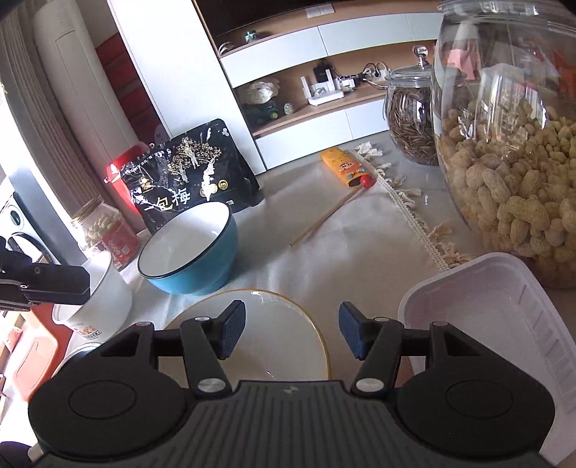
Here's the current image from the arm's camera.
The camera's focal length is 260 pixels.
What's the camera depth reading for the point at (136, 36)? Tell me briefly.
The point at (136, 36) sits 38.9 inches from the camera.
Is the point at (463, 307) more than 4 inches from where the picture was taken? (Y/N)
Y
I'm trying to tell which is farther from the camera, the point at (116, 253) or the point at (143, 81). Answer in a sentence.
Between the point at (143, 81) and the point at (116, 253), the one that lies farther from the camera is the point at (143, 81).
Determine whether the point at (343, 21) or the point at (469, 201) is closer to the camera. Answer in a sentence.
Weighing the point at (343, 21) against the point at (469, 201) for camera distance, the nearer is the point at (469, 201).
